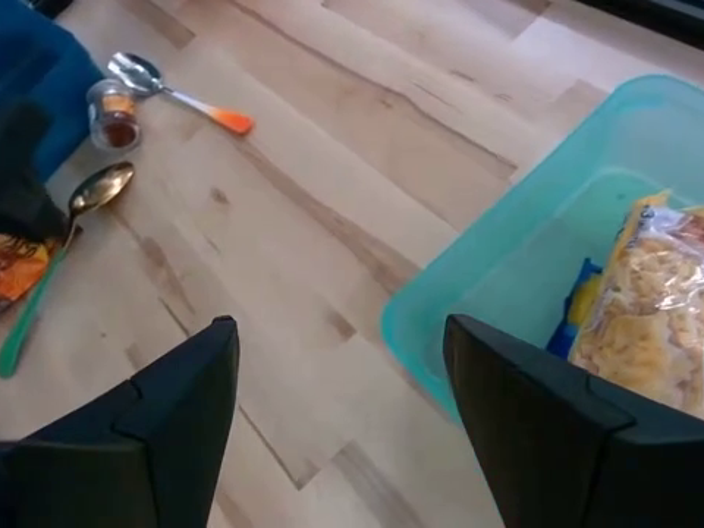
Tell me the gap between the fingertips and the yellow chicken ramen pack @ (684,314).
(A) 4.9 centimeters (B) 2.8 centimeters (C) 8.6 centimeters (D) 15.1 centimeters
D
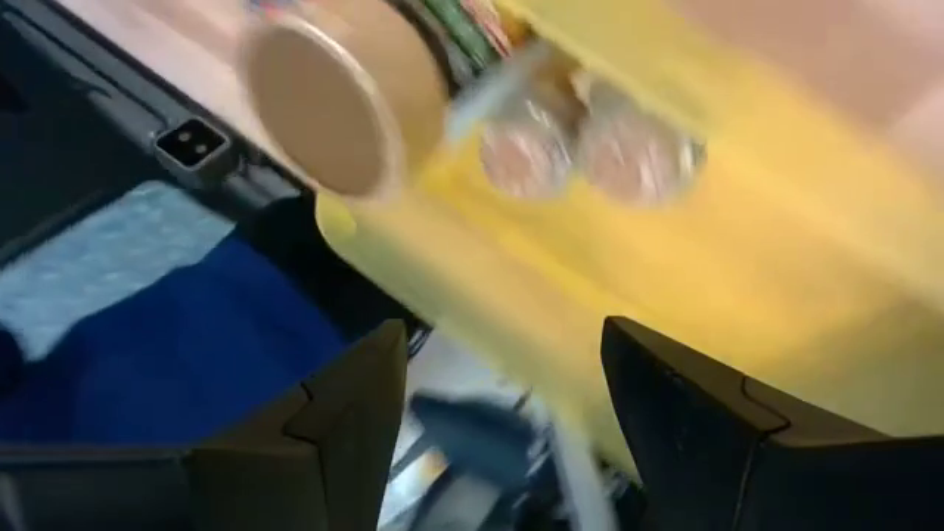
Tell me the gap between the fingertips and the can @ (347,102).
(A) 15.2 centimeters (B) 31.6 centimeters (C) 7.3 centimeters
C
